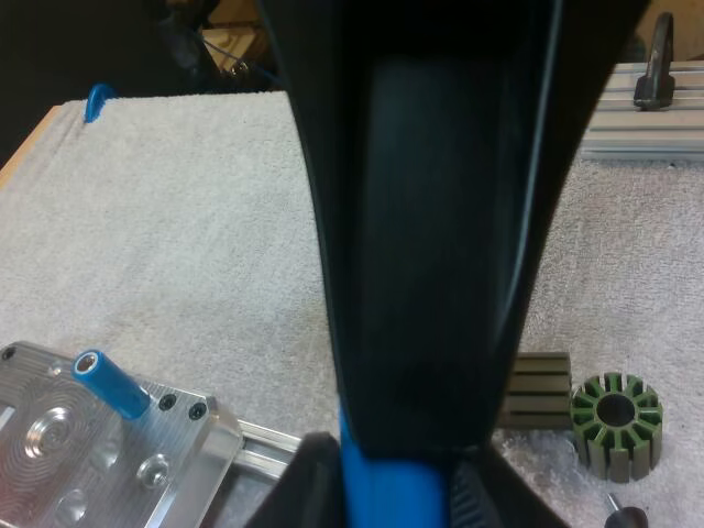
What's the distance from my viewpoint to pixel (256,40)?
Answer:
202.3cm
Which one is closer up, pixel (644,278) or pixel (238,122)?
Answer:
pixel (644,278)
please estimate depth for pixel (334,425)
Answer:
40.1cm
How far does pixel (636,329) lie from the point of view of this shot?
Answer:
37.8cm
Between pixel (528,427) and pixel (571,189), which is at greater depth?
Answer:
pixel (571,189)
